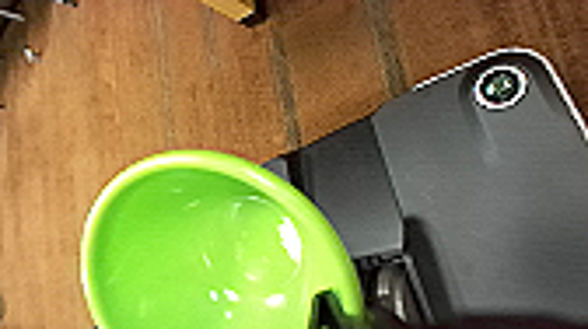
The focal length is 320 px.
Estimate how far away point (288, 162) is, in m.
0.67
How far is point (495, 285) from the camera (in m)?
0.40
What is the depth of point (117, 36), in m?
1.48
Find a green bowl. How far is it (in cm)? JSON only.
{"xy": [211, 253], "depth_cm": 16.7}
